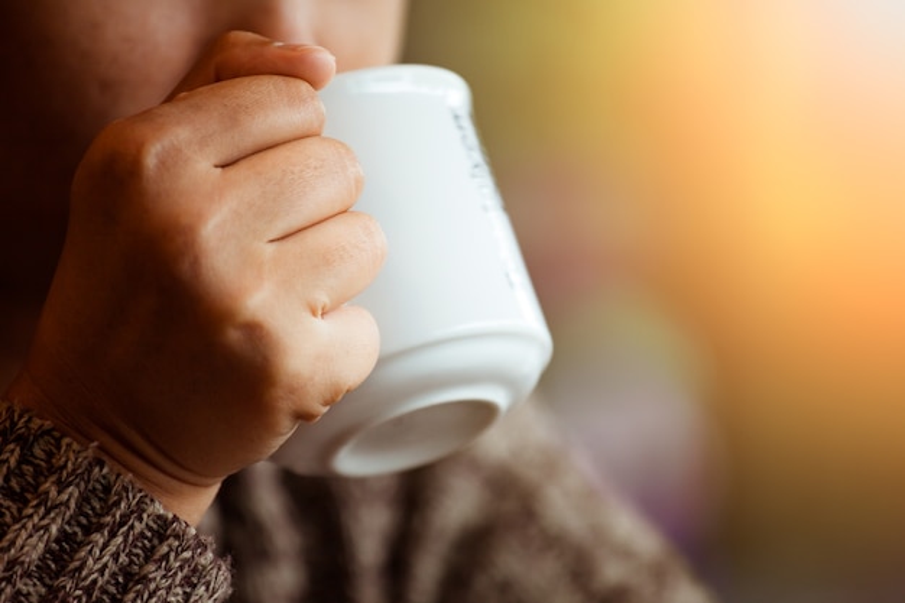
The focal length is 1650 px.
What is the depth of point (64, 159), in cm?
45.5
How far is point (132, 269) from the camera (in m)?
0.39
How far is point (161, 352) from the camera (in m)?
0.39
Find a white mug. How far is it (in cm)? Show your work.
Position in the image: (427, 282)
Edges: (421, 464), (430, 68)
Size in the image = √((430 - 421)² + (464 - 68)²) = 396 px
True size ≈ 10.0 cm
Depth = focal length × true size / size in the image = 1650 × 10.0 / 396 = 41.7 cm
